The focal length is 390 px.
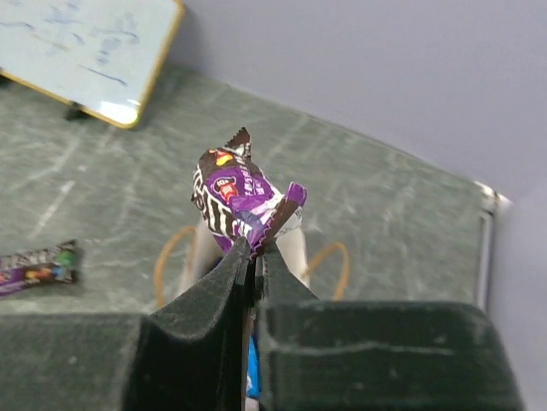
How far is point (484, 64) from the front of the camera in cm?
49.7

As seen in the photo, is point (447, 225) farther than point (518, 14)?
Yes

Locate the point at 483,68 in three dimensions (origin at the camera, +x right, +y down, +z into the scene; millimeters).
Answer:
(274, -178, 503)

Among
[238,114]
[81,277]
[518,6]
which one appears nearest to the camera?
[518,6]

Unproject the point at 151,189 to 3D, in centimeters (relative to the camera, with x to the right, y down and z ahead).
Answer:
(-17.9, -2.4, 57.4)

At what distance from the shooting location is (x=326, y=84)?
2.029 feet

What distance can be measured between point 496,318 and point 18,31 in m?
0.841

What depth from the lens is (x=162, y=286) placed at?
511 millimetres

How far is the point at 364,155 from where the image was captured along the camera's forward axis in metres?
0.660

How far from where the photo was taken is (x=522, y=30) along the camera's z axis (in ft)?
1.470

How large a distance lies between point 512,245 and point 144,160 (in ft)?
1.921

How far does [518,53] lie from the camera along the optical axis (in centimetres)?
47.1

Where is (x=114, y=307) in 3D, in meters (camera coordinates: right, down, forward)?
(-0.200, 0.128, 0.492)

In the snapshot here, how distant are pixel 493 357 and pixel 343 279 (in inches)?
20.71

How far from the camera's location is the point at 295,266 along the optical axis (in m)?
0.358

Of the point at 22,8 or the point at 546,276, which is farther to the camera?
the point at 22,8

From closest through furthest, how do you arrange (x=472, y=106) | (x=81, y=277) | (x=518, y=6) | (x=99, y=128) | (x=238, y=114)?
(x=518, y=6), (x=81, y=277), (x=472, y=106), (x=99, y=128), (x=238, y=114)

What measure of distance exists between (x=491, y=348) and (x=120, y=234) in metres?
0.553

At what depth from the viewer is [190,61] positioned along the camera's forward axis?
68.3 cm

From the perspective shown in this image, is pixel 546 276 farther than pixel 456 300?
No

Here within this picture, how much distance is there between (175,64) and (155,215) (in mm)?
300

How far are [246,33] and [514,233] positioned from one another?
52.5 centimetres

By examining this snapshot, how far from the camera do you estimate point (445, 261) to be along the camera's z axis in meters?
0.590
